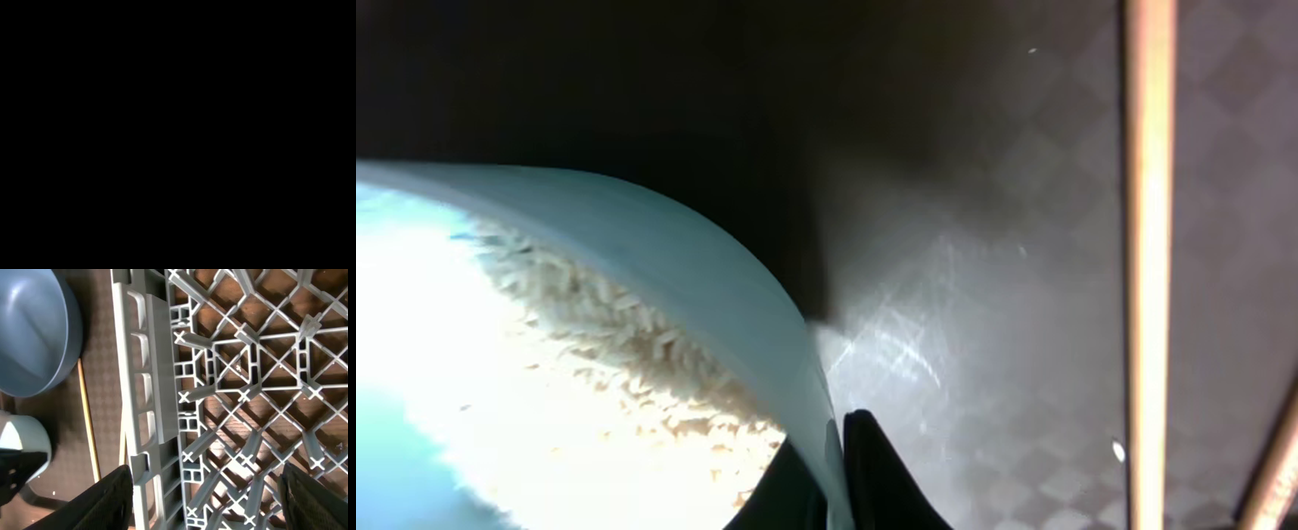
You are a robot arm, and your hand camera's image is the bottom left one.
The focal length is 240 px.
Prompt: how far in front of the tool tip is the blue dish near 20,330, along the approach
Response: 0.317 m.

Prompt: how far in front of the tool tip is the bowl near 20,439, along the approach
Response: 0.206 m.

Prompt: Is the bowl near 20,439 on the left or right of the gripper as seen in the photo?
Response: Left.

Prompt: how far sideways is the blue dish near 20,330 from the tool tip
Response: Left by 0.299 m.

